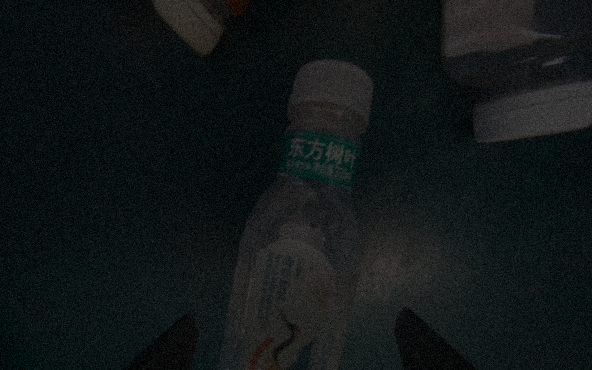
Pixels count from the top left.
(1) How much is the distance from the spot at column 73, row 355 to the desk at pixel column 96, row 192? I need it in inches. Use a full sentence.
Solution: The actual distance between the spot at column 73, row 355 and the desk at pixel column 96, row 192 is close to 5.2 inches.
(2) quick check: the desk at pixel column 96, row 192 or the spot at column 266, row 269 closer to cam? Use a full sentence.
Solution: Between the desk at pixel column 96, row 192 and the spot at column 266, row 269, the one closer to the camera is the spot at column 266, row 269.
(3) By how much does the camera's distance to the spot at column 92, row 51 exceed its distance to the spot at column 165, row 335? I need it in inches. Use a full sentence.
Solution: Along the optical axis, the spot at column 92, row 51 is offset behind the spot at column 165, row 335 by 2.2 inches.
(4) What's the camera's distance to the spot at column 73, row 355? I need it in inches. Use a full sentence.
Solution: The distance between the lens and the spot at column 73, row 355 is 6.6 inches.
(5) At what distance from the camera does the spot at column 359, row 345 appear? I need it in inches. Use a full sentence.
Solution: The range from the camera to the spot at column 359, row 345 is 6.0 inches.
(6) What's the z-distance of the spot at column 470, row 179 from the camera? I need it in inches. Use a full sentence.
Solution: The depth at the spot at column 470, row 179 is 5.2 inches.
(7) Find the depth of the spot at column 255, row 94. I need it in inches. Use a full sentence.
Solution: In camera coordinates, the spot at column 255, row 94 has a depth of 5.2 inches.
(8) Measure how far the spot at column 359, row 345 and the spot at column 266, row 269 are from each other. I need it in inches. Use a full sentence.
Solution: Measured point to point, the spot at column 359, row 345 and the spot at column 266, row 269 are 4.7 inches apart.
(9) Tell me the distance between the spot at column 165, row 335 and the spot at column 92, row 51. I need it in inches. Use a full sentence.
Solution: The Euclidean distance from the spot at column 165, row 335 to the spot at column 92, row 51 measures 6.7 inches.
